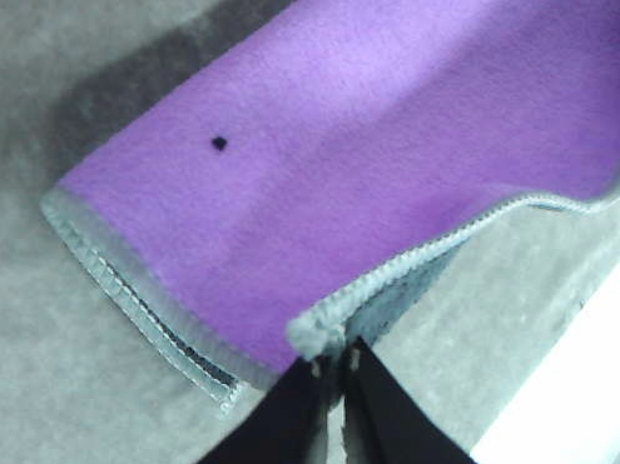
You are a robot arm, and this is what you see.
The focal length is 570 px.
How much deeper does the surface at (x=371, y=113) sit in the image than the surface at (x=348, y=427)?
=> 0.088m
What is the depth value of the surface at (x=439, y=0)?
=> 0.200m
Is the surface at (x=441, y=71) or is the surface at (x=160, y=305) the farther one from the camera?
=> The surface at (x=441, y=71)
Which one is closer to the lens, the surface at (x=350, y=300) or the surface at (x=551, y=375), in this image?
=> The surface at (x=350, y=300)
